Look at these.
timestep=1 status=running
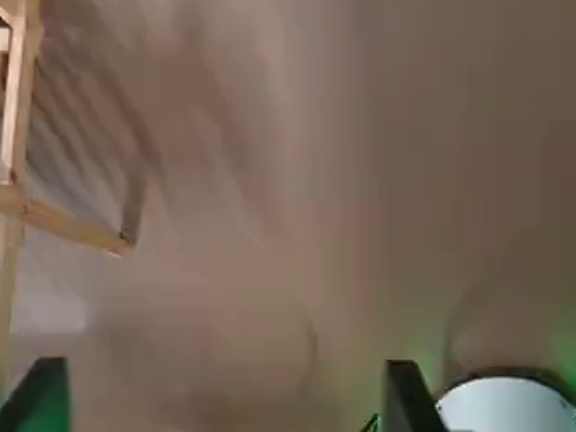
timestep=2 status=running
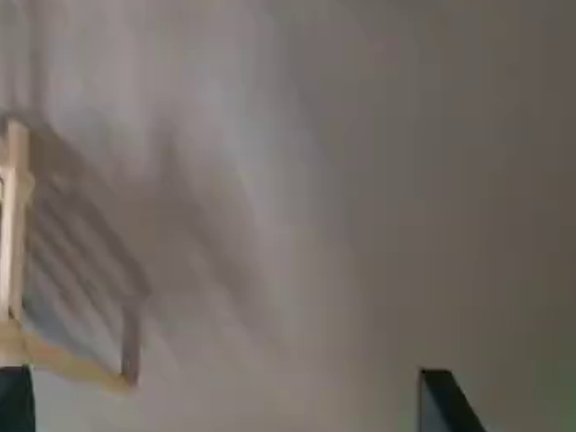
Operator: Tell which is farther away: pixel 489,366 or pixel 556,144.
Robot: pixel 489,366
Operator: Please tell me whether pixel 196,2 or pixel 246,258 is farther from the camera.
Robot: pixel 246,258
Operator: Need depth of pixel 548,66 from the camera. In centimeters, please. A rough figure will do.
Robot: 52 cm
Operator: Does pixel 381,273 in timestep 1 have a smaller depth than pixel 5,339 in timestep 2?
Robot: no
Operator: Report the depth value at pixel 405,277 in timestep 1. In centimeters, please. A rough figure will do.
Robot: 64 cm
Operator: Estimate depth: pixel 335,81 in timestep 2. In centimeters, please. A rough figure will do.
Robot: 54 cm
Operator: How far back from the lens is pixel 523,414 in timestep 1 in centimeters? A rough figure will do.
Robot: 66 cm
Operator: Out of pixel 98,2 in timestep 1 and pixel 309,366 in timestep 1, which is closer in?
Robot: pixel 98,2 in timestep 1
